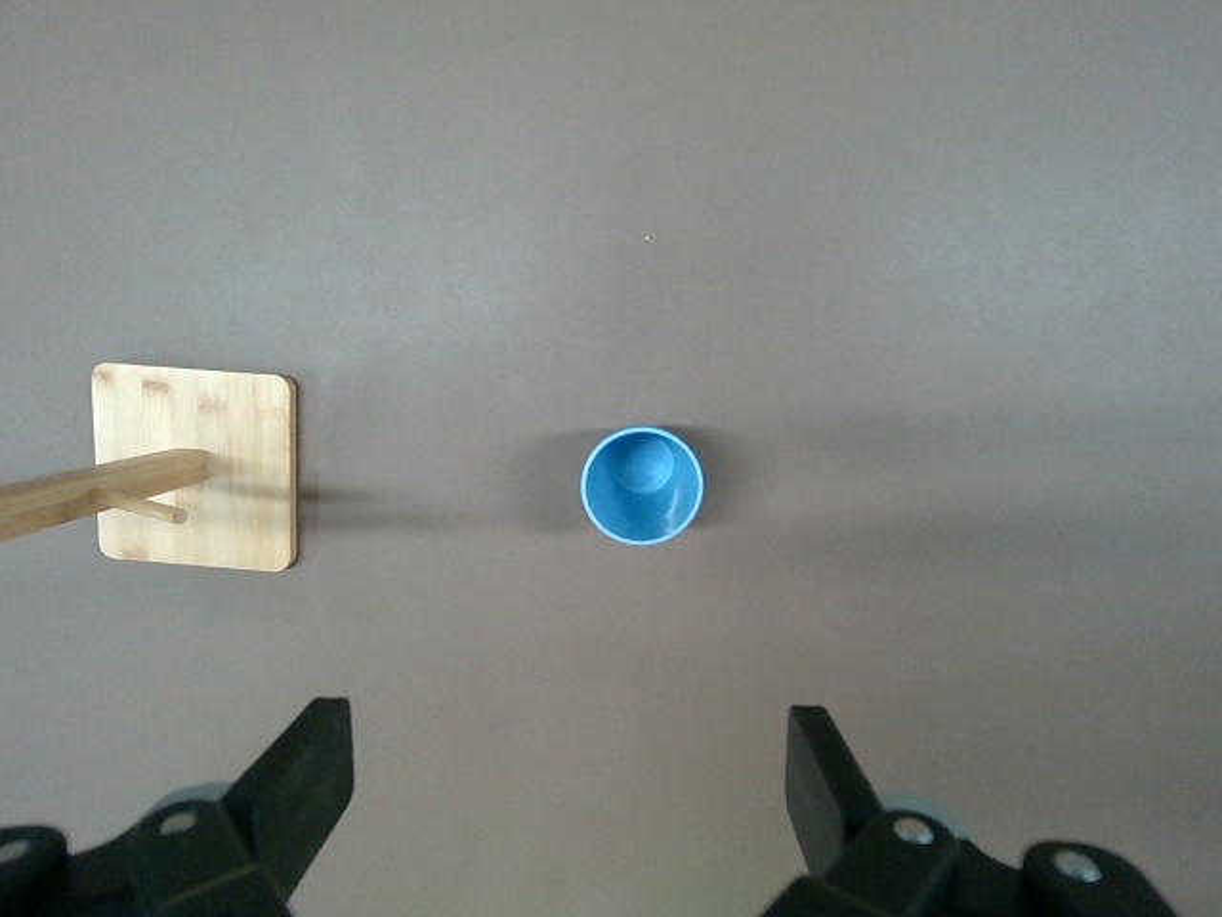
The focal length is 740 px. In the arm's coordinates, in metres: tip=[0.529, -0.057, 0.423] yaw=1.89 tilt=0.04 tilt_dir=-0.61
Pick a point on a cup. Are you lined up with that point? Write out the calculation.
Cup: at (642, 484)
Spot straight below the gripper: (623, 483)
Offset right in the image ≈ 0.015 m
Offset up in the image ≈ -0.001 m
Image right, in the arm's axes = (cos(yaw), sin(yaw)) = (cos(1.89), sin(1.89)) = (-0.314, 0.949)
Image up, in the arm's axes = (-sin(yaw), cos(yaw)) = (-0.949, -0.314)
Move = offset right × image right + offset up × image up = 0.015 × (-0.314, 0.949) + (-0.001) × (-0.949, -0.314) = (-0.004, 0.015) m
New position = tip + move = (0.529, -0.057) + (-0.004, 0.015) = (0.525, -0.042) m
Distance to move = √((-0.004)² + 0.015²) = 0.016 m
Lined up (within 0.02 m)? 0.016 < 0.02, so yes
